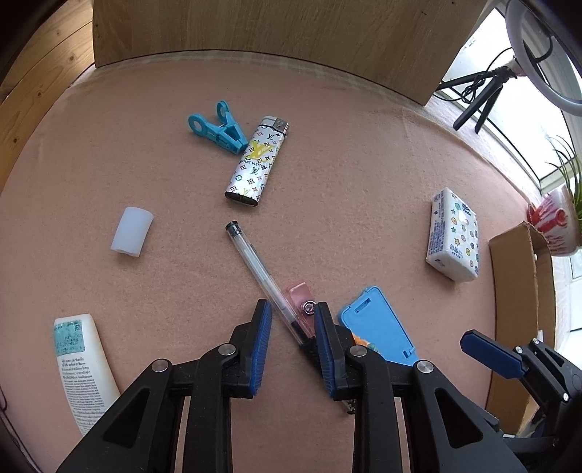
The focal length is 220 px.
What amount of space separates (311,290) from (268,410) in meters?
0.09

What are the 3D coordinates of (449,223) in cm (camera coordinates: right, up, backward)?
(13.4, 2.1, -15.6)

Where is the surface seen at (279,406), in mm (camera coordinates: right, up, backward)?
(-8, -100, -118)

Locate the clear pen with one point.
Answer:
(259,271)

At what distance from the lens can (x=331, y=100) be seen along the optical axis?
20.7 centimetres

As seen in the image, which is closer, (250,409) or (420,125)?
(250,409)

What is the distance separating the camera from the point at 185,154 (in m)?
0.15

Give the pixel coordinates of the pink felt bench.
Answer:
(364, 164)

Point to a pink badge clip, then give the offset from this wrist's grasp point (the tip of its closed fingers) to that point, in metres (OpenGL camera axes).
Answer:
(301, 302), offset (0.006, 0.002, -0.005)

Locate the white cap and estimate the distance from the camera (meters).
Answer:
(131,233), 0.116 meters

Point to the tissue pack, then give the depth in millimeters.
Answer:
[453, 234], 153 millimeters

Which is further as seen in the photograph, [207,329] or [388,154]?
[388,154]

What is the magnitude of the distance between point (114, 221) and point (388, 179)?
0.23m

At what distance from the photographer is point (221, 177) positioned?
0.15 meters

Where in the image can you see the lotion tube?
[86, 367]

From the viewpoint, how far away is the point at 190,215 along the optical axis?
0.454ft

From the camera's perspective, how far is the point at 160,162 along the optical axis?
0.14 metres

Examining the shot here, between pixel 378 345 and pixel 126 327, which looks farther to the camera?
pixel 378 345

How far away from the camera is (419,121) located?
9.67 inches

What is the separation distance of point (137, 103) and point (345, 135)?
21.6 cm

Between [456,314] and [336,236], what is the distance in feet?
0.48

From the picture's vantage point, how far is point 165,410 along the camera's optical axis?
48 mm

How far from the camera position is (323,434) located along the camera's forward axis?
11.6 cm
